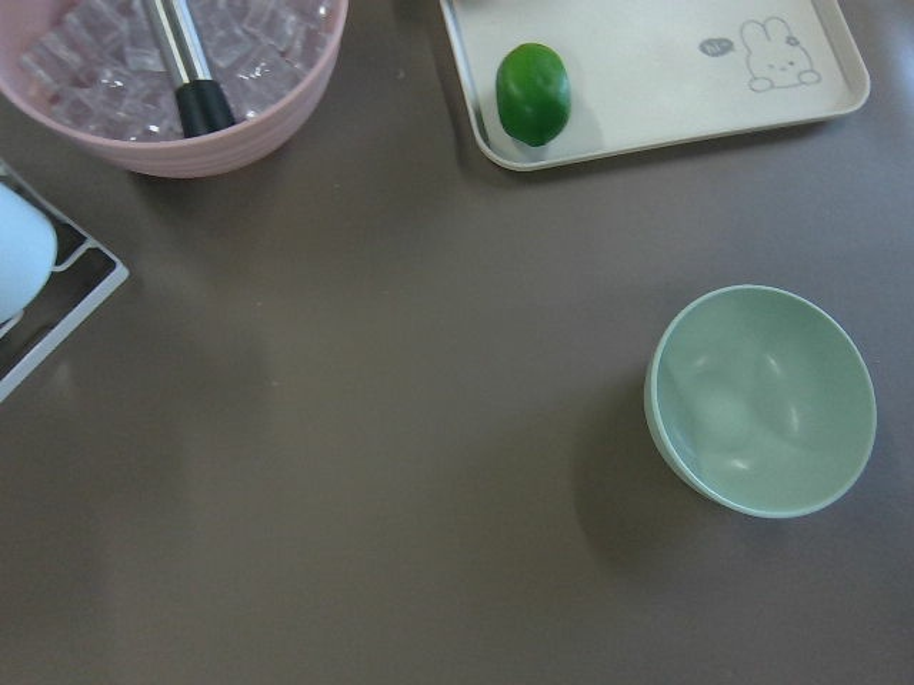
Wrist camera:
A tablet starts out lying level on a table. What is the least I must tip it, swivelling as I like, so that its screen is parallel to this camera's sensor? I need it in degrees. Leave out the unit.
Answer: 17
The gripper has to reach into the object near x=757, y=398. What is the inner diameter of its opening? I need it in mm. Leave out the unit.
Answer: 126
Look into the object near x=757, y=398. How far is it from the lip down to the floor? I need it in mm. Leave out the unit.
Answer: 52
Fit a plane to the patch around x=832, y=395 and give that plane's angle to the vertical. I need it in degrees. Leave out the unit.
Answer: 25
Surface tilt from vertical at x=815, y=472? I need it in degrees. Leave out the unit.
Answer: 22
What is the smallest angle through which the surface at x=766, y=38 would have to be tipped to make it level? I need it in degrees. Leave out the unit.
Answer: 0
